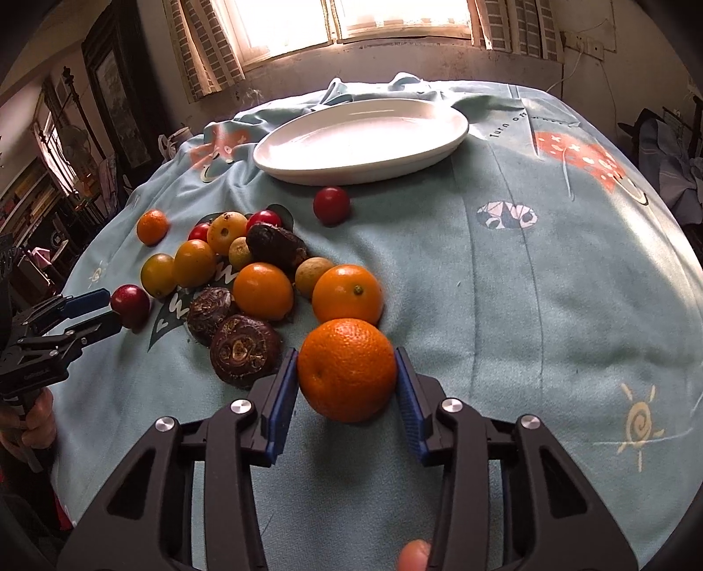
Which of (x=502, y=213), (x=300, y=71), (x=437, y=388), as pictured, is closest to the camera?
(x=437, y=388)

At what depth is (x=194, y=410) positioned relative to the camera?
0.438 feet

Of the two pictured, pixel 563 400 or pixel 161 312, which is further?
pixel 161 312

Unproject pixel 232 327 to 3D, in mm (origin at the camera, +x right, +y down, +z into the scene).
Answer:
(-66, 23, 143)

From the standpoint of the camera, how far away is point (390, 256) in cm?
17.0

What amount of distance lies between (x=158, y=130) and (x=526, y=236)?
1.81 m

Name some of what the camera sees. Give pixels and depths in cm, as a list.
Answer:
- smoother orange (348, 293): 12.7 cm
- light-blue tablecloth (527, 285): 13.6 cm

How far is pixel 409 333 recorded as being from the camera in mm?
137

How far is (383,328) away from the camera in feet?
0.47

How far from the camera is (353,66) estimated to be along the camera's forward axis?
83.5cm

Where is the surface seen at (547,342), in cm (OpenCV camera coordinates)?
(10.4, 2.9, 11.1)

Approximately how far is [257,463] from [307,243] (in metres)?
0.16

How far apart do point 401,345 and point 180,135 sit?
3.921 feet

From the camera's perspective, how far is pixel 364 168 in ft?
0.66

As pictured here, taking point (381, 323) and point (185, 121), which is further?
point (185, 121)

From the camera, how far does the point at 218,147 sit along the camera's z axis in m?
0.37

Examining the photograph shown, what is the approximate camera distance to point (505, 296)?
0.14 m

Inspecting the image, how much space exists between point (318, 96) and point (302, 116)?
0.26 meters
